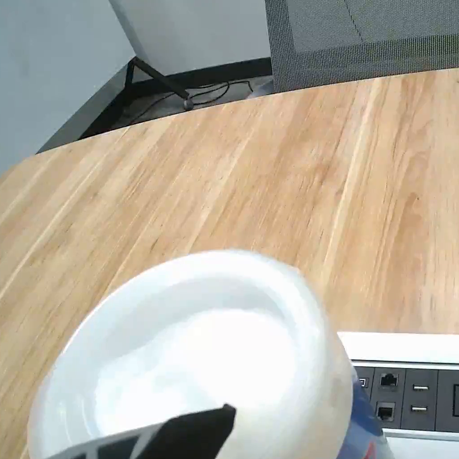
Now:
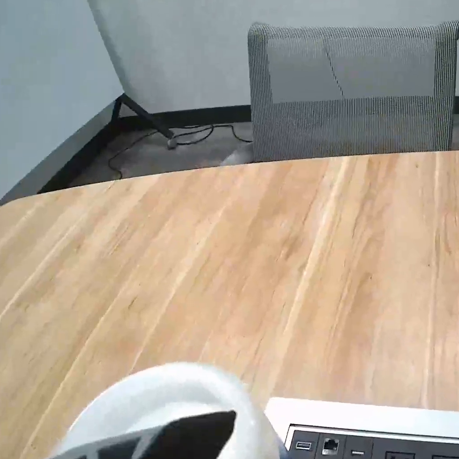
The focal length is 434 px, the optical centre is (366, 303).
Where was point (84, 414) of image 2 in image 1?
[83, 324]
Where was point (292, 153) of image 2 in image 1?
[315, 87]
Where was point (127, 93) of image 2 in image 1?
[139, 56]
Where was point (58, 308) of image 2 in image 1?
[76, 257]
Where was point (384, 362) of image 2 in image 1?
[441, 287]
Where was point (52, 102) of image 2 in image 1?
[63, 70]
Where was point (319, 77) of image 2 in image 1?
out of view
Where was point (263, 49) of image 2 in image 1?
out of view
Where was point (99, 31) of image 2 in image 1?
out of view
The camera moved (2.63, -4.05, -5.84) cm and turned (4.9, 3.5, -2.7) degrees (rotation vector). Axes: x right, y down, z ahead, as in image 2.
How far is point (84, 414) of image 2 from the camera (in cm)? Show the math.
In image 1: (83, 324)
Lens distortion: too large to triangulate
Estimated depth ≈ 20.5 cm
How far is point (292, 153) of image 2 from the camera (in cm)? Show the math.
In image 1: (315, 87)
Lens distortion: too large to triangulate
Estimated depth ≈ 98.2 cm
